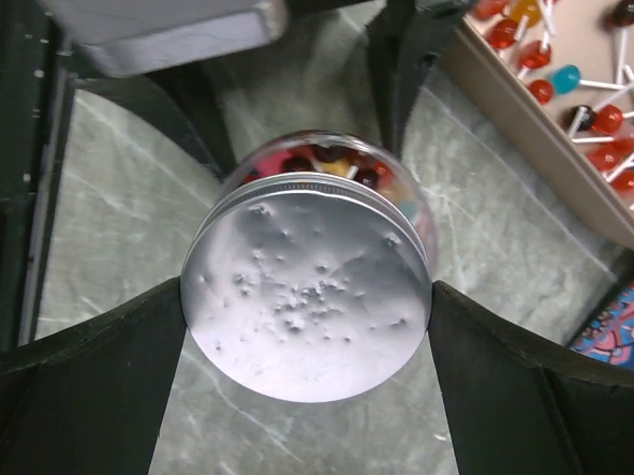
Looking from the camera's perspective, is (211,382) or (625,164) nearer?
(625,164)

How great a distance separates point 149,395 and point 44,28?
8.07 inches

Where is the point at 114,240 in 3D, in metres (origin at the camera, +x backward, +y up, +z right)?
(-0.251, -0.002, -0.121)

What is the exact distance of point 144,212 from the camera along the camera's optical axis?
24.6 cm

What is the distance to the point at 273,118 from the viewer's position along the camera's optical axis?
23.1 cm

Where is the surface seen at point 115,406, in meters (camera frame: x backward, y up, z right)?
(-0.097, -0.039, -0.047)

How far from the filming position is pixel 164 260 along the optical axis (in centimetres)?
25.4

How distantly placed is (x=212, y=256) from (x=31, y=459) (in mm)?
71

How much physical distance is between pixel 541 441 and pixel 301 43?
20.7 cm

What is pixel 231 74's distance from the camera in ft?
0.736

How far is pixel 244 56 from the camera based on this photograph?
0.222 metres

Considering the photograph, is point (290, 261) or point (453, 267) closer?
point (290, 261)

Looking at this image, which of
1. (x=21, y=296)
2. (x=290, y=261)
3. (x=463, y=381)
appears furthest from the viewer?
(x=21, y=296)

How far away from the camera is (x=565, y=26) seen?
8.39 inches

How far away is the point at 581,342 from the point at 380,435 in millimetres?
145

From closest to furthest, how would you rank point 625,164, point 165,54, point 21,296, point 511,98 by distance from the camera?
point 165,54 < point 511,98 < point 625,164 < point 21,296

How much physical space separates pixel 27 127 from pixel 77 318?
0.118 m

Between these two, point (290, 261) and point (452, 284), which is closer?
point (290, 261)

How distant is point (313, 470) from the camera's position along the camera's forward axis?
0.300 metres

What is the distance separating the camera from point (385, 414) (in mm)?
287

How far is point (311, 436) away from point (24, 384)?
25.6 centimetres

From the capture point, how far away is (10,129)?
23.1 centimetres

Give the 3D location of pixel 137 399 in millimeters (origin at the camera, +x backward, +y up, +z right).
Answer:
(-109, -42, -46)
